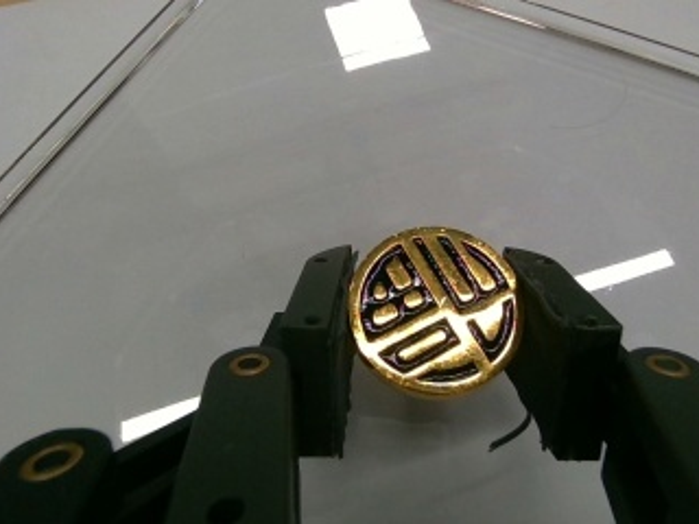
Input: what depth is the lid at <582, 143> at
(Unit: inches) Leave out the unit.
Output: 5.6
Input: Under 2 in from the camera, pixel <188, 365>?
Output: No.
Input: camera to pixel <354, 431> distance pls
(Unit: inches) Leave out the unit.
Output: 4.6
